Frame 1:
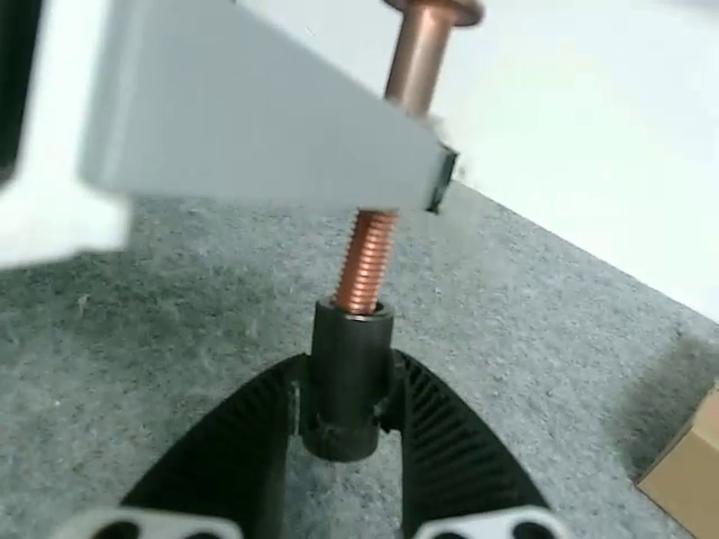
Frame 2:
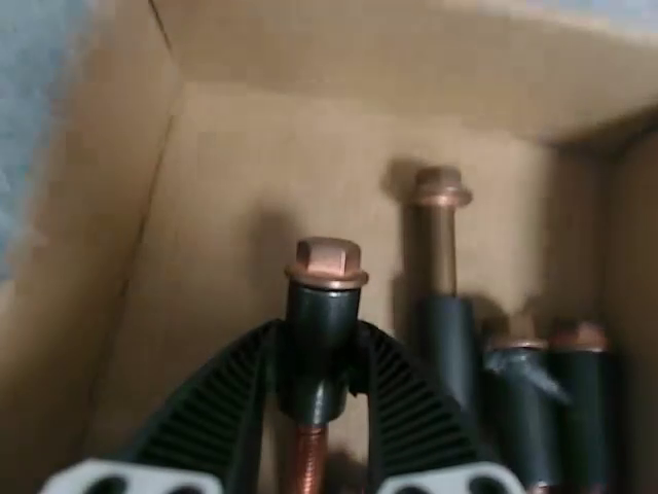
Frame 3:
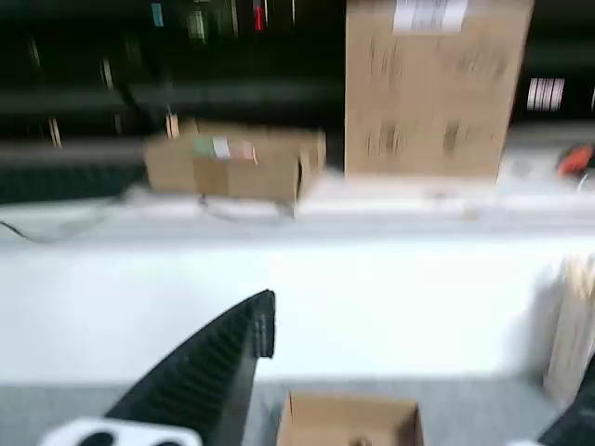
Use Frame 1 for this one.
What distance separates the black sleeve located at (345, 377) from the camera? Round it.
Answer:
Looking through the camera, the black sleeve located at (345, 377) is about 11 cm away.
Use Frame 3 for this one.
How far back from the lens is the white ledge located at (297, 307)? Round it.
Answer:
From the lens, the white ledge located at (297, 307) is about 56 cm away.
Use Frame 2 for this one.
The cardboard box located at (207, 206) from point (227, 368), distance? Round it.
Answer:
The actual distance between the cardboard box located at (207, 206) and point (227, 368) is close to 7 cm.
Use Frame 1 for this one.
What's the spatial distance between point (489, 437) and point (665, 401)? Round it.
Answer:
Measured point to point, point (489, 437) and point (665, 401) are 28 cm apart.
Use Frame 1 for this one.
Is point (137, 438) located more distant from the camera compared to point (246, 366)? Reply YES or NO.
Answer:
NO
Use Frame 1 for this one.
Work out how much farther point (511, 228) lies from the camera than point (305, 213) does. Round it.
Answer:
Along the viewing axis, point (511, 228) lies beyond point (305, 213) by 6 cm.
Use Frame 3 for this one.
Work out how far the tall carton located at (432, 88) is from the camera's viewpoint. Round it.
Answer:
The distance between the camera and the tall carton located at (432, 88) comes out to 45 cm.
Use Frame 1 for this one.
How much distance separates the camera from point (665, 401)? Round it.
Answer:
The estimated depth of point (665, 401) from the camera is 32 cm.
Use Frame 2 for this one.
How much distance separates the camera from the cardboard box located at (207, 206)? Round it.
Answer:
Relative to the camera, the cardboard box located at (207, 206) sits at a depth of 16 cm.
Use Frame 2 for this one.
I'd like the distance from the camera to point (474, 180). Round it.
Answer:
Point (474, 180) lies at roughly 17 cm from the camera.
